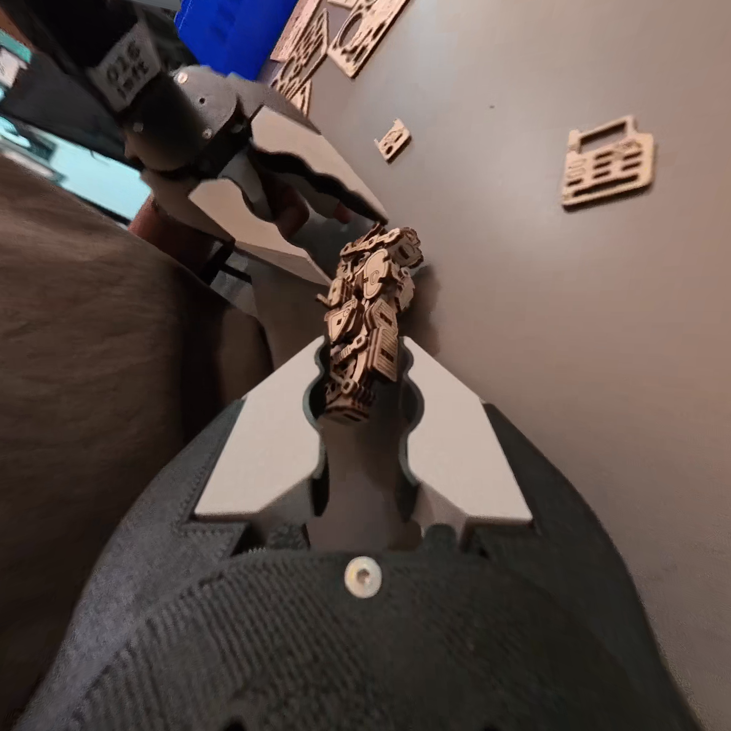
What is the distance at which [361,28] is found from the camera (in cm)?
29.0

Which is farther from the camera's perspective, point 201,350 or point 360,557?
point 201,350

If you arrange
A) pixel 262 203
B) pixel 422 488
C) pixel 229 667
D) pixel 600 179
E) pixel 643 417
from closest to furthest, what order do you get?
1. pixel 229 667
2. pixel 422 488
3. pixel 643 417
4. pixel 600 179
5. pixel 262 203

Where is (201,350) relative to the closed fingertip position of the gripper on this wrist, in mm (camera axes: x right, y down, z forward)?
(-134, 2, 98)

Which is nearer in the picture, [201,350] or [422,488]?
[422,488]

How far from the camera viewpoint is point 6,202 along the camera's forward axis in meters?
0.21

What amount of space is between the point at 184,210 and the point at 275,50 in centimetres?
46.8

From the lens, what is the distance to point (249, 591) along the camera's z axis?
48mm

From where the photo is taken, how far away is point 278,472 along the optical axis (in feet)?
0.23

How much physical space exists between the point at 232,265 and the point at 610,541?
45.6 cm

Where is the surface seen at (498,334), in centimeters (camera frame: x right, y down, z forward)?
(6.1, -1.4, 14.0)

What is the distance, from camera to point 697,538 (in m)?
0.09

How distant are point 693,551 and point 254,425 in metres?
0.13

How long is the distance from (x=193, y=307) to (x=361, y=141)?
200mm

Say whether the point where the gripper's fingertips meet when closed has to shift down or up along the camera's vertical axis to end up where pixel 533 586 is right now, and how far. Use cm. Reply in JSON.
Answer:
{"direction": "down", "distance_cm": 5.0}

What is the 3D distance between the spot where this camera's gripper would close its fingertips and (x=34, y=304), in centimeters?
19.5

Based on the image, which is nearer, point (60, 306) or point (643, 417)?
point (643, 417)

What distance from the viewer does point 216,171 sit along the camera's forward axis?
0.643 ft

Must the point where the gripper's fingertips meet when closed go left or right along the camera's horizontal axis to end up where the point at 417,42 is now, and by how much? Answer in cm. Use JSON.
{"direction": "right", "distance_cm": 4.0}

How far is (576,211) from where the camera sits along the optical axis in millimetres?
130

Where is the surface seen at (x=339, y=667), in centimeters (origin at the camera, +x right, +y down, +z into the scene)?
(-0.3, 4.0, 4.1)

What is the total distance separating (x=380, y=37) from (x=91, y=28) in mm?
229

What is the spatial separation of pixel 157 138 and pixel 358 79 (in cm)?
19.8

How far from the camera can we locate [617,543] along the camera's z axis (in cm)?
9.8

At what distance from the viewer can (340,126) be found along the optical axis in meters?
0.28

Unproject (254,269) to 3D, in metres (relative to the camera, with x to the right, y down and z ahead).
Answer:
(-0.117, -0.102, 0.325)

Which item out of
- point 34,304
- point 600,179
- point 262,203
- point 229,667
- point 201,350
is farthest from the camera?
point 201,350
